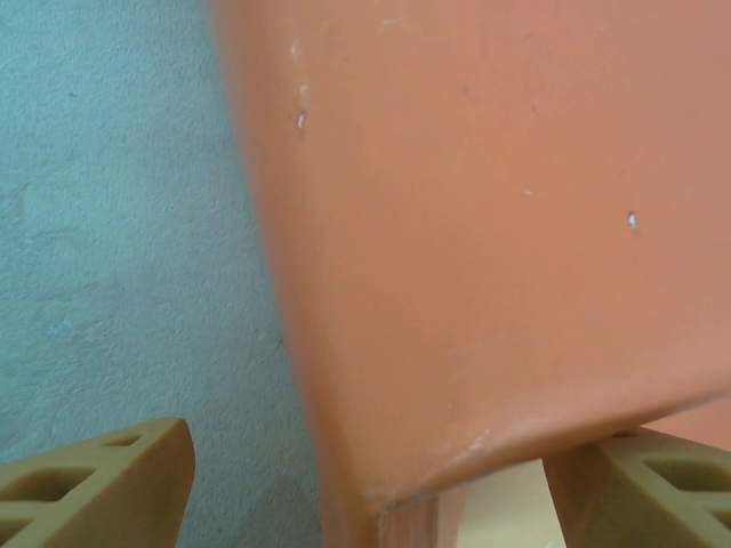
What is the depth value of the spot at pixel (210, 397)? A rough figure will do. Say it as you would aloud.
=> One hundred sixteen millimetres
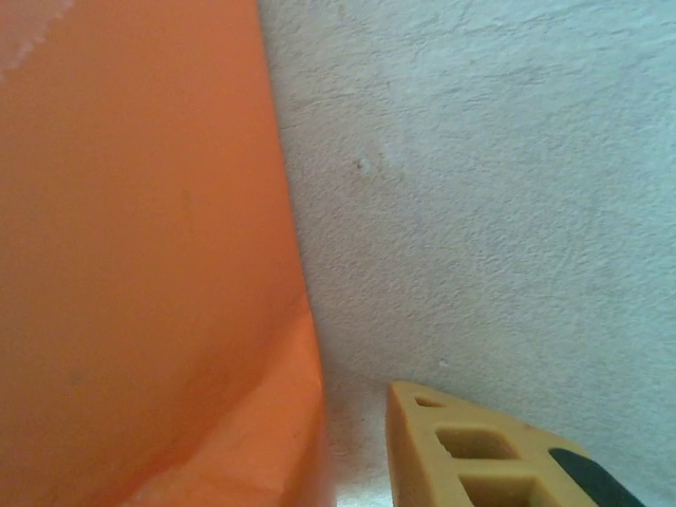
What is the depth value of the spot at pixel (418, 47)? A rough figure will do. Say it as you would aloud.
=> Seventy-one millimetres
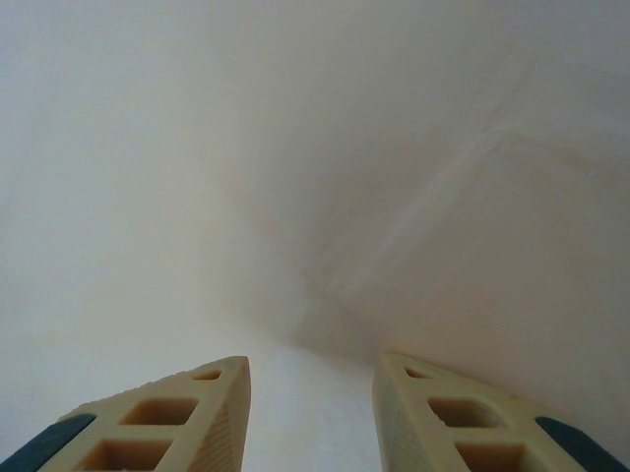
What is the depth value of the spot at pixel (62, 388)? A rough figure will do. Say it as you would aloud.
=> One hundred eighty-four millimetres
